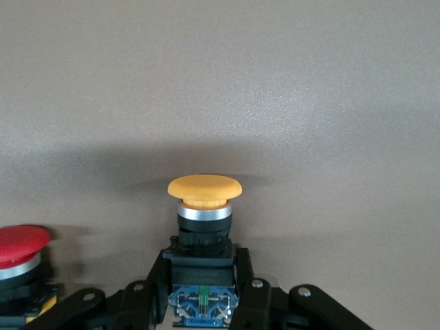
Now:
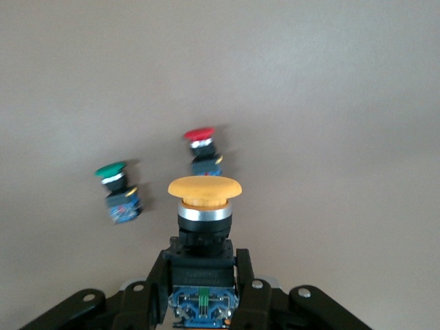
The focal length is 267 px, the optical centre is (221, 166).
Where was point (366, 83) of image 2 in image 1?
[373, 208]
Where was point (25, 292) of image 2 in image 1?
out of view
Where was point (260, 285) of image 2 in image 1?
on the gripper
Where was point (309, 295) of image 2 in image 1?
on the gripper
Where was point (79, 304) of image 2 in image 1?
on the gripper
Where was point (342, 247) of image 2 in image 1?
out of view
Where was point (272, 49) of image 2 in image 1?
[206, 103]
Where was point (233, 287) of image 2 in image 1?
on the gripper
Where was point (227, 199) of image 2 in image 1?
moved
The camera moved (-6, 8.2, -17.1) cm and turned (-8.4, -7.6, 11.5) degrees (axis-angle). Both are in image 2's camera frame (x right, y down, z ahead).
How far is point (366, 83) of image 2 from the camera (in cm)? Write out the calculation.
Match in image 1: (373, 208)
Lens distortion: small
Without the rotation = (373, 208) rotated by (8.4, 7.6, -11.5) degrees = (425, 133)
Shift in x = 425 - 366 = 59 px
Pixels from centre = 425 - 221 = 204 px
Depth = (focal length * move right - pixels from centre * move ahead) / shift = (267 * (-6) - 204 * (-17.1)) / 59 = (-1602 - (-3488.4)) / 59 = 1886.4 / 59 = 32.0 cm
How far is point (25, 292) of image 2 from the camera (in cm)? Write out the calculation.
Match in image 1: out of view, so can't triangulate
Depth ≈ 43.9 cm
